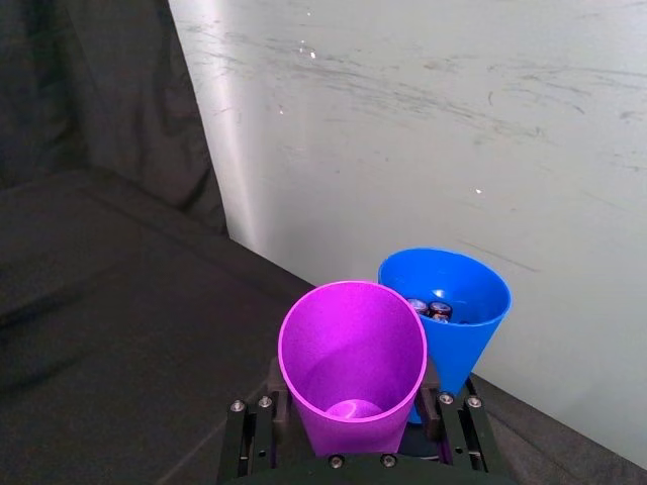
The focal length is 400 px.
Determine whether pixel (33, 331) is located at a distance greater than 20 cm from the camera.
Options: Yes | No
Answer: Yes
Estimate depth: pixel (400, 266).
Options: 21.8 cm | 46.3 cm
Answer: 21.8 cm
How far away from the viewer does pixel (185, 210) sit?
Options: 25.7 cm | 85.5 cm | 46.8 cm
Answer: 85.5 cm
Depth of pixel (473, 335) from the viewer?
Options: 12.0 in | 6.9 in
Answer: 6.9 in
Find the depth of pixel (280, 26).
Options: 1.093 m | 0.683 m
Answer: 0.683 m
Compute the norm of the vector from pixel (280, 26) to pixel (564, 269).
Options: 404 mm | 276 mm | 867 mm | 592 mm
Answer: 592 mm
